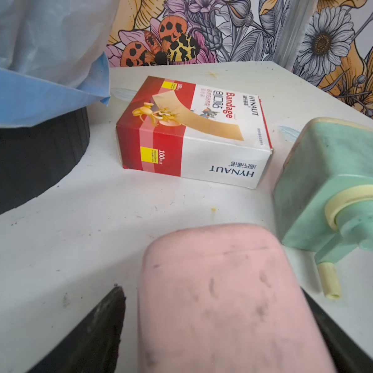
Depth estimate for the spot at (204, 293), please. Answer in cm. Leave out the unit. 6.1
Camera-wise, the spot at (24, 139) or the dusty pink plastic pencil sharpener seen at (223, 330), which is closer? dusty pink plastic pencil sharpener seen at (223, 330)
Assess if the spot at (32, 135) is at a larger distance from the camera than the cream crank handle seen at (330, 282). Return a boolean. true
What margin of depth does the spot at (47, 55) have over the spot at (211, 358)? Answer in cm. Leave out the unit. 7.5
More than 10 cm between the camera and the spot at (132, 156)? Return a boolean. true
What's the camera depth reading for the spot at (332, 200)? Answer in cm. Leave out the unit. 11.4
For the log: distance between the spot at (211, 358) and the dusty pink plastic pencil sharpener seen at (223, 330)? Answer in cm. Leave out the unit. 0.7
